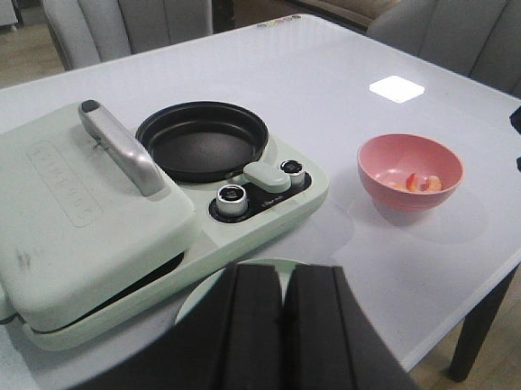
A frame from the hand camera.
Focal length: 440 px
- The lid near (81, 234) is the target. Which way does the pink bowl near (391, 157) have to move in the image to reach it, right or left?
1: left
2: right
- 1
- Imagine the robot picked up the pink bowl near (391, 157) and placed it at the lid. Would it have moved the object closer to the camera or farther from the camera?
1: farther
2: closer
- 2
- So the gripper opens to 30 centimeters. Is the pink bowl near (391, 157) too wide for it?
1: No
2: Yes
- 1
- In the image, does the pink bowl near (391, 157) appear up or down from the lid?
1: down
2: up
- 2
